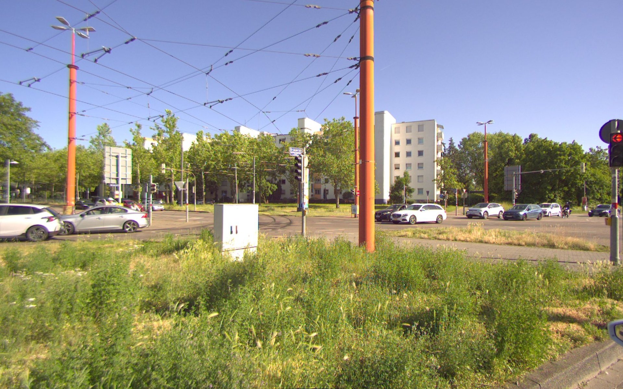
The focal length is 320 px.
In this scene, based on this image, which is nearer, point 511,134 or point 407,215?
point 407,215

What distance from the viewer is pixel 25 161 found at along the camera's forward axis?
61860 millimetres

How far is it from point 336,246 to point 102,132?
199 feet

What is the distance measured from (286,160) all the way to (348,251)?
160ft

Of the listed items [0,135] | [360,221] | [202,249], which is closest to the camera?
[202,249]

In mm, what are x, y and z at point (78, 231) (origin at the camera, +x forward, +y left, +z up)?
(13188, 9712, -1393)

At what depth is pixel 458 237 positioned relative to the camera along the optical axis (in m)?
12.9

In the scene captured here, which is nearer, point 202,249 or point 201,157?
point 202,249

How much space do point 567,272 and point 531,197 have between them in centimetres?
6438

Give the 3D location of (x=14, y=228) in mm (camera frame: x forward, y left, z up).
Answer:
(12142, 11366, -1164)

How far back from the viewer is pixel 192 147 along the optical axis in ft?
197

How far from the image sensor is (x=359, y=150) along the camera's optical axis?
29.2ft

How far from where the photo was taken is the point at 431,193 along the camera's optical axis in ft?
234

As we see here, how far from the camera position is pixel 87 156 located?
63512 millimetres

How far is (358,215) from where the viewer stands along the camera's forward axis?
8.90 m

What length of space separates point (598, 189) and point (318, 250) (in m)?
82.0

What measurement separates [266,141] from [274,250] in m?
55.7

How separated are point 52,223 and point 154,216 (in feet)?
16.9

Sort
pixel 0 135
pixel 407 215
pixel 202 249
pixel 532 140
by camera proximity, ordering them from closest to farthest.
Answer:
pixel 202 249
pixel 407 215
pixel 0 135
pixel 532 140

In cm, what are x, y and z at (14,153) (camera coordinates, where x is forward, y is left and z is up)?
(5410, 5069, 712)

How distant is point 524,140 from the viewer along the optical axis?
257 feet

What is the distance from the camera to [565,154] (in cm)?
6007

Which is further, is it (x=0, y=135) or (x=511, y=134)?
(x=511, y=134)
